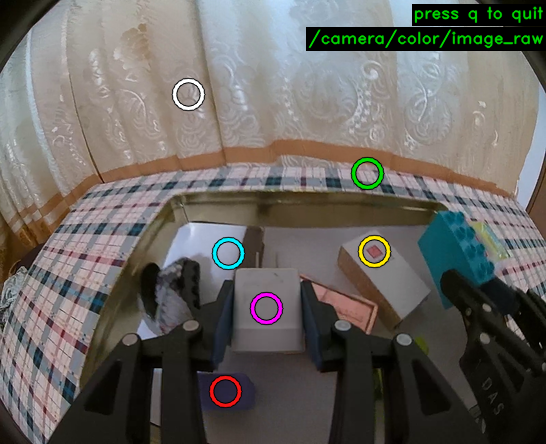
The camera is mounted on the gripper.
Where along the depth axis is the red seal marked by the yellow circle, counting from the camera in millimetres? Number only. 150
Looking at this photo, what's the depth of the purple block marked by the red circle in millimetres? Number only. 75
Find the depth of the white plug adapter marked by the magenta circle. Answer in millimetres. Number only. 102
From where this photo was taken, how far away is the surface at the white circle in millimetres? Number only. 242
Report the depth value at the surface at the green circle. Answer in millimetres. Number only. 297
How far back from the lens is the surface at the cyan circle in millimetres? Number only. 186
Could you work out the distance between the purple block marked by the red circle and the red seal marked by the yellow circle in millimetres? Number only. 142
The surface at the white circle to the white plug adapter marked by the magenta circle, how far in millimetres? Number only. 304
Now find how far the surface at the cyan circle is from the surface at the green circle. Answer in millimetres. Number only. 252
